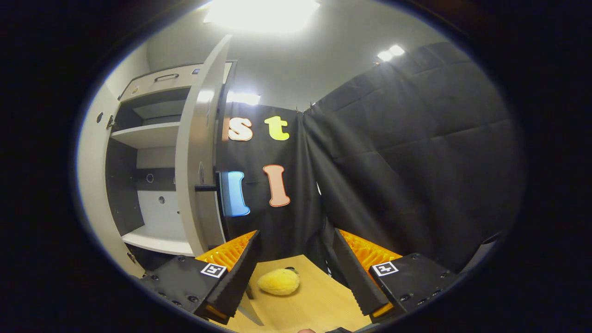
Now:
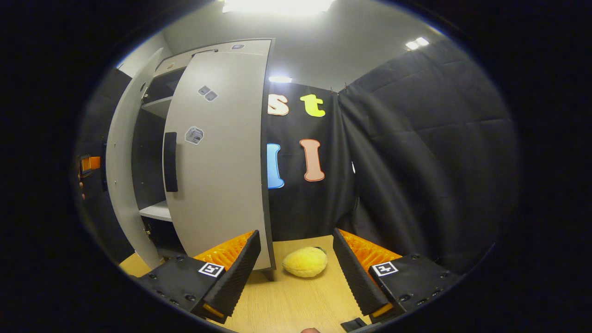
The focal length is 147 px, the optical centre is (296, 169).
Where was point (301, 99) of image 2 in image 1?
[266, 121]
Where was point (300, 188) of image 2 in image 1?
[267, 213]
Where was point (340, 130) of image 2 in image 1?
[304, 153]
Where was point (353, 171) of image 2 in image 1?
[319, 193]
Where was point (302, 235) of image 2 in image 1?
[274, 257]
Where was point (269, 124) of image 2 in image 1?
[233, 151]
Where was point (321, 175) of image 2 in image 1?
[286, 200]
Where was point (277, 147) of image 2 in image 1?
[241, 174]
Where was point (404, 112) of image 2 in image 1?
[368, 132]
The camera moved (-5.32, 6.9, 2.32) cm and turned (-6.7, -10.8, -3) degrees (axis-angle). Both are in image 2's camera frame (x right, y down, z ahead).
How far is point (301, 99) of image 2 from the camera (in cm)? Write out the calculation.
In image 1: (266, 121)
Lens distortion: too large to triangulate
Depth ≈ 101.9 cm
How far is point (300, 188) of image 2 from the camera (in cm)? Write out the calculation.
In image 1: (267, 213)
Lens distortion: too large to triangulate
Depth ≈ 87.2 cm
